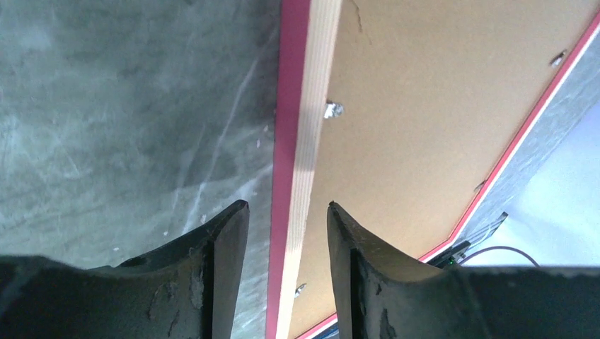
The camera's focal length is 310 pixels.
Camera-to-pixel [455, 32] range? Approx. 0.181 m
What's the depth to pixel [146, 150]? Approx. 0.126 m
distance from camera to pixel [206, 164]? Approx. 0.147 m
